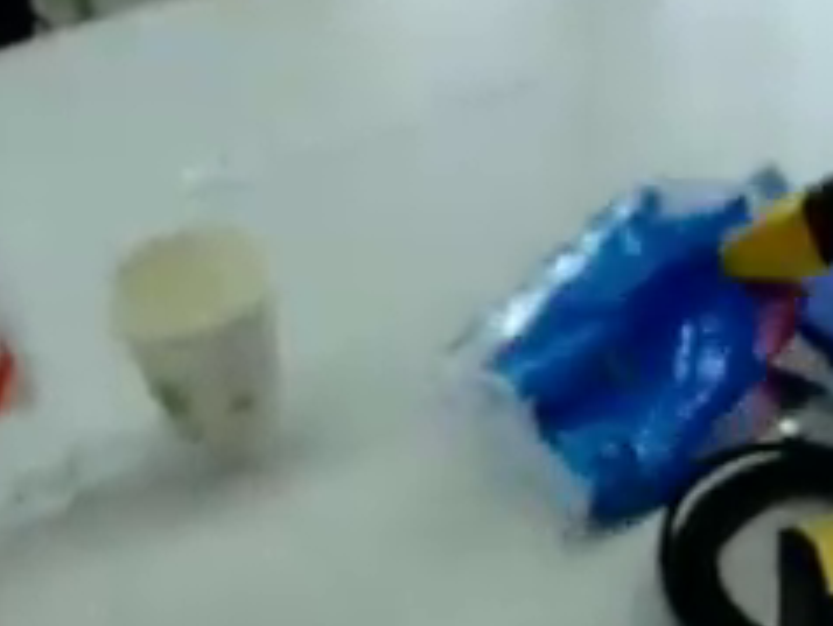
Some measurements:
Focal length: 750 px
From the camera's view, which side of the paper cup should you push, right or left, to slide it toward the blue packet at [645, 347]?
Left.

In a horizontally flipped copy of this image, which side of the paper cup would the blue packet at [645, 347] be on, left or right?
Left.

